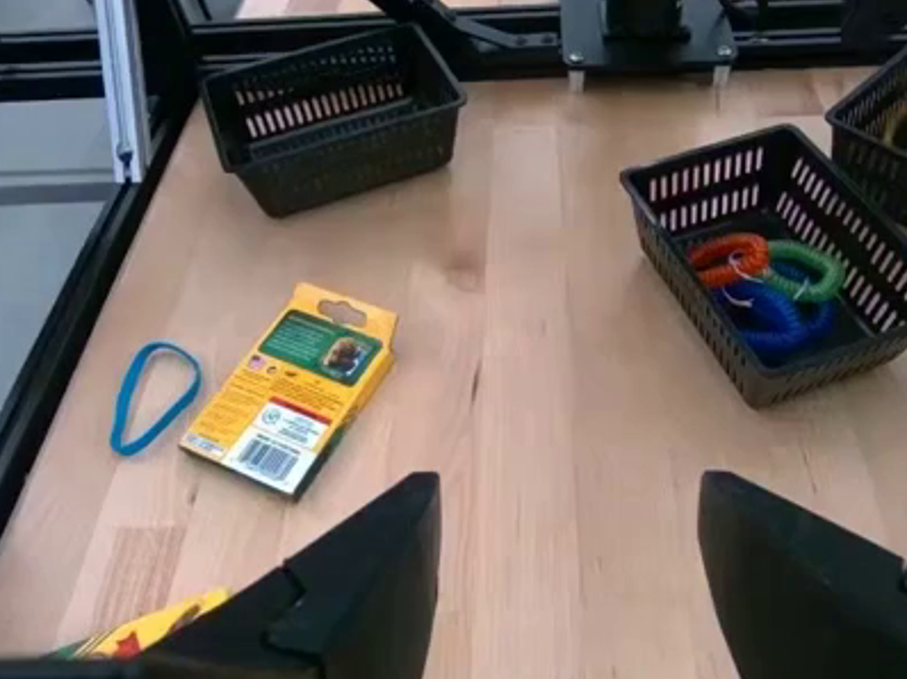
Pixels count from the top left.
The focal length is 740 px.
If the photo were rotated a quarter turn clockwise, would the yellow crayon box at (x=267, y=429) end up nearer the top or bottom? Answer: Top.
A crop window starts centred on the image; to move it farther from the yellow crayon box at (x=267, y=429), should it slide right or left? Answer: Right.
